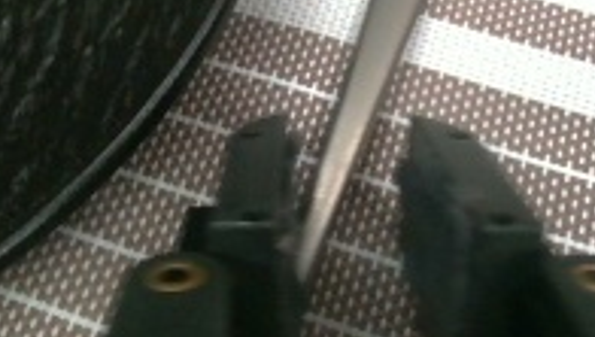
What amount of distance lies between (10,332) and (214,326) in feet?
0.185

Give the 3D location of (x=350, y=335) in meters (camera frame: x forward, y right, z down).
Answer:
(0.105, 0.008, 0.026)

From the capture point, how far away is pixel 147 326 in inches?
2.46

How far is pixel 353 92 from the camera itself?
115 mm

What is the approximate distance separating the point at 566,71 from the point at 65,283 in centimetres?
9.7

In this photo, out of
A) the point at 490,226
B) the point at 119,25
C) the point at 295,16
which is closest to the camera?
the point at 490,226

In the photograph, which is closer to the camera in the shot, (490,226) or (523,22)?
(490,226)

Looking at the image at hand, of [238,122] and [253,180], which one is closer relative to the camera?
[253,180]

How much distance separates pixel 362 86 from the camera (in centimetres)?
11.5

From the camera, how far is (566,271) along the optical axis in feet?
0.238

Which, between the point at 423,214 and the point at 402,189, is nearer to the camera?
the point at 423,214

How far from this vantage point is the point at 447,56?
12.4 centimetres

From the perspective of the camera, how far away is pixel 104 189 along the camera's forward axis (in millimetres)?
112

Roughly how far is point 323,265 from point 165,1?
0.050 metres

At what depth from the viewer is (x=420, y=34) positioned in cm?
12.5

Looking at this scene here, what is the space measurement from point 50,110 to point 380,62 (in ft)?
0.187

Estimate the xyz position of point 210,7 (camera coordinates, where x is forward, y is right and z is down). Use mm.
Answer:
(99, -13, -25)

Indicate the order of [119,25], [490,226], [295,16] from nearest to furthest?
[490,226] < [119,25] < [295,16]

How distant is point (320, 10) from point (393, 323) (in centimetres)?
6.0

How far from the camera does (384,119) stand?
0.119 metres

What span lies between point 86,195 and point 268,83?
0.044 meters

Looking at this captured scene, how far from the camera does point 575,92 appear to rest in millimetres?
122

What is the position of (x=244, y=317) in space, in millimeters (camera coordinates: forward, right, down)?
(75, -6, 17)
